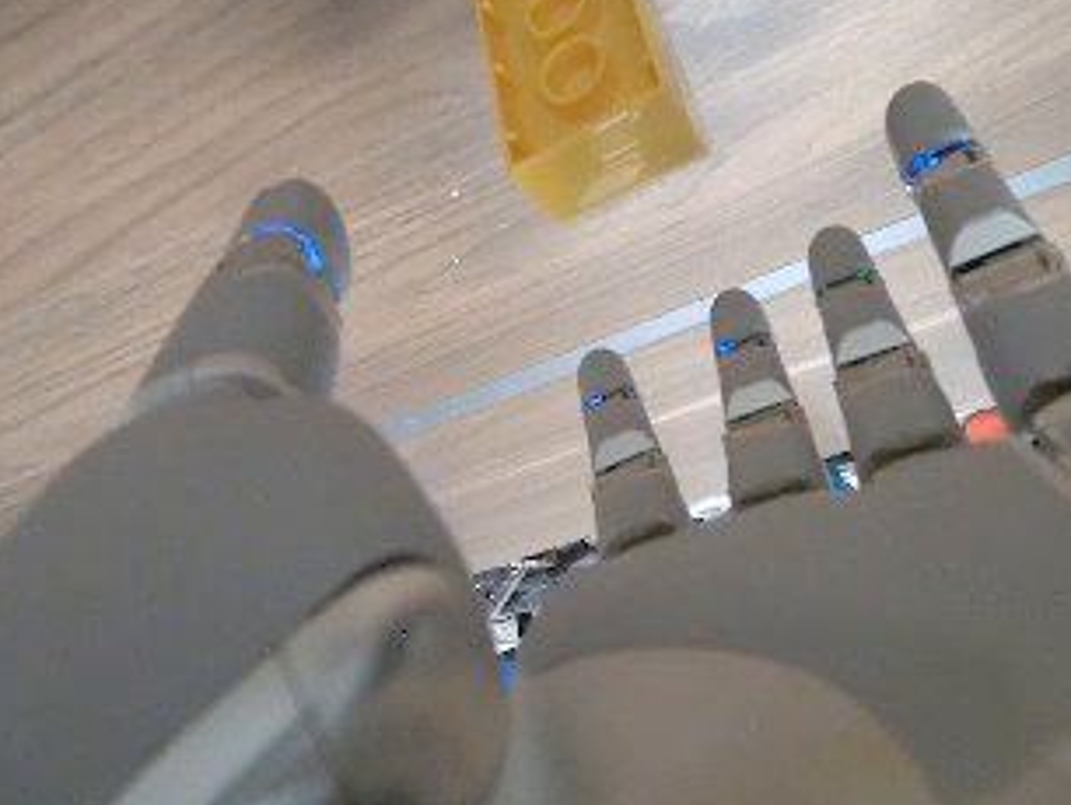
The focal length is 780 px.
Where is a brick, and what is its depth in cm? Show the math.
Pixel: (579, 29)
Opposite edges: (488, 67), (650, 3)
Apparent size = sqrt((650 - 488)^2 + (67 - 3)^2) = 174 px
Actual size ≈ 3.3 cm
Depth = focal length * actual size / apparent size = 780 * 3.3 / 174 = 14.8 cm
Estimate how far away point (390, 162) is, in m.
0.22
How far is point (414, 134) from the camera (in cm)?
21.4
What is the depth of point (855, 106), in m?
0.24
